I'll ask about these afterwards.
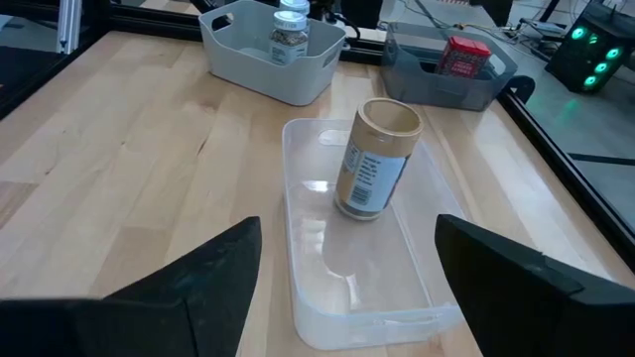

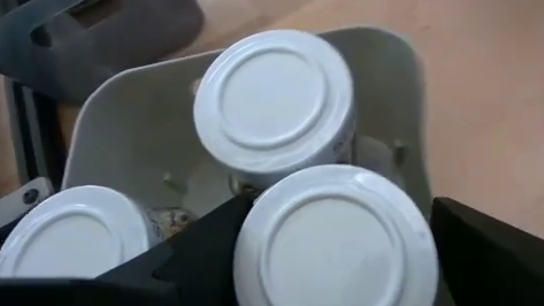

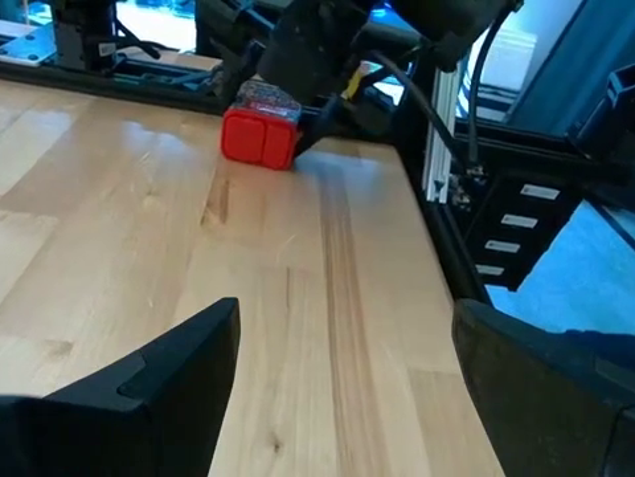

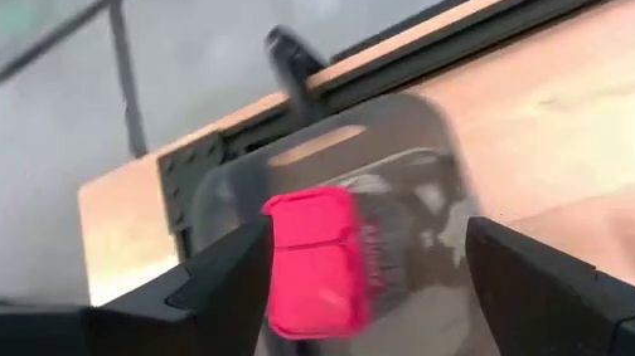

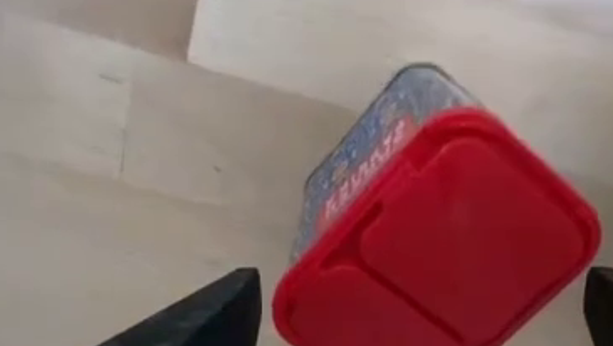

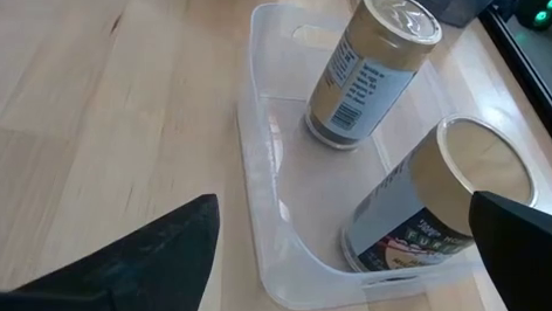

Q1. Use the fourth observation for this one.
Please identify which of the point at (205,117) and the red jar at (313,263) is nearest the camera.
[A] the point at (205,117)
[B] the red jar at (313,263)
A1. [B]

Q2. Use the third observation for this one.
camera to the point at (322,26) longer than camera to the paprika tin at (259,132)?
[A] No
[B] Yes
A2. [A]

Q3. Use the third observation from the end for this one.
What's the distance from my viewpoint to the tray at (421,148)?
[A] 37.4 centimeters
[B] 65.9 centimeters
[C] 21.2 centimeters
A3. [C]

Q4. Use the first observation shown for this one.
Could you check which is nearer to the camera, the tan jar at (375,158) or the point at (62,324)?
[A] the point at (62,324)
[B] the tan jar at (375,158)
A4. [A]

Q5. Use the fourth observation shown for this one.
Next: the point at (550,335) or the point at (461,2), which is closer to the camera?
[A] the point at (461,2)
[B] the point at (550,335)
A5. [B]

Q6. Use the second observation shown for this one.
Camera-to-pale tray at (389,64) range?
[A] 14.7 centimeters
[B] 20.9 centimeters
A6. [A]

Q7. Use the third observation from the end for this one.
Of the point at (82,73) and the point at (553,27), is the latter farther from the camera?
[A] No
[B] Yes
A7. [A]

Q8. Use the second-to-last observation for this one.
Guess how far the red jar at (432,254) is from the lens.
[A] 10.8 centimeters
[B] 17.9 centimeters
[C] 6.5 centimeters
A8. [A]

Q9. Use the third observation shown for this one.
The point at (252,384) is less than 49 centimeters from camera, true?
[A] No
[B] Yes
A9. [B]

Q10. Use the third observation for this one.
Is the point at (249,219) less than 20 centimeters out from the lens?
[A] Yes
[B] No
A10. [B]

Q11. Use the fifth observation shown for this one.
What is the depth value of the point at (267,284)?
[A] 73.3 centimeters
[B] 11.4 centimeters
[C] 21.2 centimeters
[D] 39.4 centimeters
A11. [C]

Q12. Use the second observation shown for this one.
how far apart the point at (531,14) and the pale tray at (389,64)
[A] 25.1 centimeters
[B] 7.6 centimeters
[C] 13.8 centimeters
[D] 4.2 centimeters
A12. [C]

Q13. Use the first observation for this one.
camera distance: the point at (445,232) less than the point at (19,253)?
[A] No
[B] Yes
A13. [B]

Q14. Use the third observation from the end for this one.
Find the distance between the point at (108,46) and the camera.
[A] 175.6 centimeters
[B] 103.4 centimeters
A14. [A]

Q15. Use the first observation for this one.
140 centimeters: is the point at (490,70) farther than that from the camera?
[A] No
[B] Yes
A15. [A]

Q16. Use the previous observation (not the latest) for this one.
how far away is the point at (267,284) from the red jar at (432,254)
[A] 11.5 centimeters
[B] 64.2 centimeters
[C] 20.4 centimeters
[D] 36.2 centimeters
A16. [A]

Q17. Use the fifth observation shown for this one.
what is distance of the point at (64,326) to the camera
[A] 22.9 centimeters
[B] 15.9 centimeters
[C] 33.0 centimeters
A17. [A]

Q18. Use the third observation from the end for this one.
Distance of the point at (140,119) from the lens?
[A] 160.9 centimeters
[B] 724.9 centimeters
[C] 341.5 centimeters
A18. [A]

